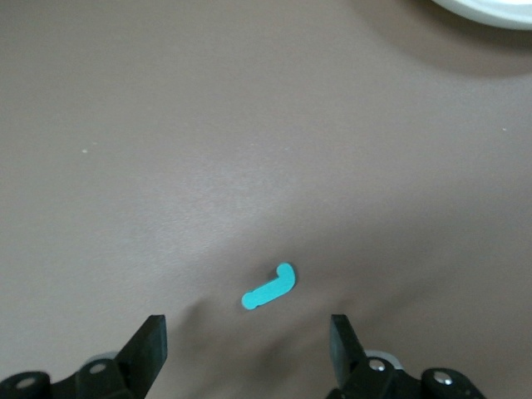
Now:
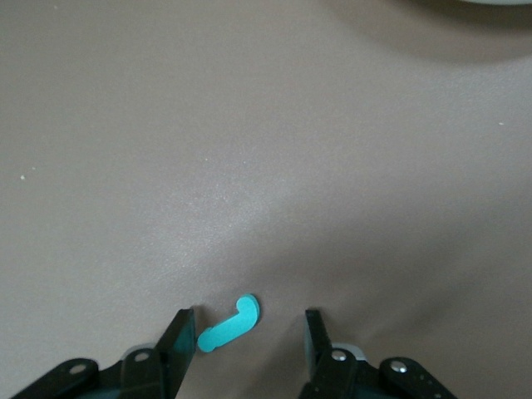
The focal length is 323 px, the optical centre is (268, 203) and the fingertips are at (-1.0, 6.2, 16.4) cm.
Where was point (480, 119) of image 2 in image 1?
[487, 124]
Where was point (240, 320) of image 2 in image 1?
[280, 283]
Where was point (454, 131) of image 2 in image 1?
[465, 133]
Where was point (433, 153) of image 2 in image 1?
[447, 150]
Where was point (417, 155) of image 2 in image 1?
[433, 152]
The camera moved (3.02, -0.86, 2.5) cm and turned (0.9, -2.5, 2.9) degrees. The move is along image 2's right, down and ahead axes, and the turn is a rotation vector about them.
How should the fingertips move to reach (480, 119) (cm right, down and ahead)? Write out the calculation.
Same point in image 1: (487, 124)
Lens distortion: small
With the camera's turn undone = (487, 124) rotated by (-0.9, 2.5, -2.9) degrees = (503, 115)
Parallax in x = 503 - 480 = 23 px
Pixels from centre = 503 - 268 = 235 px
Depth = (focal length × move right - pixels from centre × move ahead) / parallax = (323 × 3.02 - 235 × 2.5) / 23 = (975.46 - 587.5) / 23 = 387.96 / 23 = 16.9 cm
Right of the camera = (x - centre x) × depth / focal length = (480 - 268) × 16.9 / 323 = 11.1 cm
Down from the camera = (y - centre y) × depth / focal length = (119 - 203) × 16.9 / 323 = -4.4 cm
Offset = (right, down, depth) - fingertips = (11.1, -4.4, 16.9) - (-1.0, 6.2, 16.4) = (12.1, -10.6, 0.5) cm
If I closed now, would that point be between the fingertips? no
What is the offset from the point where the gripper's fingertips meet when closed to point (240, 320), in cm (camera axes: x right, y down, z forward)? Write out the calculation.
Same point in image 1: (280, 283)
Lens distortion: small
With the camera's turn undone = (280, 283) rotated by (-0.9, 2.5, -2.9) degrees = (298, 288)
Parallax in x = 298 - 240 = 58 px
Pixels from centre = 298 - 268 = 30 px
Depth = (focal length × move right - pixels from centre × move ahead) / parallax = (323 × 3.02 - 30 × 2.5) / 58 = (975.46 - 75) / 58 = 900.46 / 58 = 15.5 cm
Right of the camera = (x - centre x) × depth / focal length = (240 - 268) × 15.5 / 323 = -1.3 cm
Down from the camera = (y - centre y) × depth / focal length = (320 - 203) × 15.5 / 323 = 5.6 cm
Offset = (right, down, depth) - fingertips = (-1.3, 5.6, 15.5) - (-1.0, 6.2, 16.4) = (-0.3, -0.6, -0.9) cm
If I closed now, would that point be between the fingertips? yes
